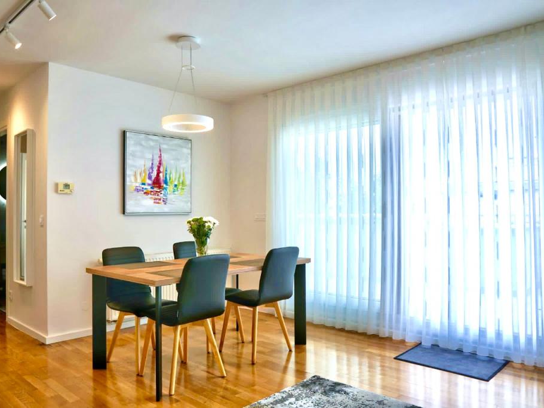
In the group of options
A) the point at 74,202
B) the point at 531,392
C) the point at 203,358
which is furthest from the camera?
the point at 74,202

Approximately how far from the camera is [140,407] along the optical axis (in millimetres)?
2637

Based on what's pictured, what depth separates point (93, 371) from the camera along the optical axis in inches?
128

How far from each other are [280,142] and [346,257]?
1.61m

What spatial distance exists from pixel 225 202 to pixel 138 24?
2.89m

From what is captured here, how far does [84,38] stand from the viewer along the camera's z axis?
3520mm

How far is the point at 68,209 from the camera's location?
420 centimetres

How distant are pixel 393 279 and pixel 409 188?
2.94 feet

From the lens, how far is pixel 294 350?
149 inches

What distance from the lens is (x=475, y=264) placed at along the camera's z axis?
3698 millimetres

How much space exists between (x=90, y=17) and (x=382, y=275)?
340 cm

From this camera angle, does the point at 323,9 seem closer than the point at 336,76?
Yes

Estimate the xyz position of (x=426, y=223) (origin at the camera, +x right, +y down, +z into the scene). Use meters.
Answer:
(1.42, 0.18, 3.97)

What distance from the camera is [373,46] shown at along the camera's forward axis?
152 inches

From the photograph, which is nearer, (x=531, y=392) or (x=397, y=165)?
(x=531, y=392)

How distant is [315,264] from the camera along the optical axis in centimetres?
478

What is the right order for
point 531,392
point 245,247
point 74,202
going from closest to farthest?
1. point 531,392
2. point 74,202
3. point 245,247

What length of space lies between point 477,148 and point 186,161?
3237mm

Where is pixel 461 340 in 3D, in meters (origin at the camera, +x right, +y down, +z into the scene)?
(1.67, 1.20, 3.81)

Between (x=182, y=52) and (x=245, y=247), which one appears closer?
(x=182, y=52)

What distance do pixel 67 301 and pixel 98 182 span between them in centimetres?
125

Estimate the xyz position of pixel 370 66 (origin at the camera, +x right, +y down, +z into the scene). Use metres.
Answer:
(1.00, -1.41, 4.38)

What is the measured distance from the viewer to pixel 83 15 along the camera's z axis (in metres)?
3.11
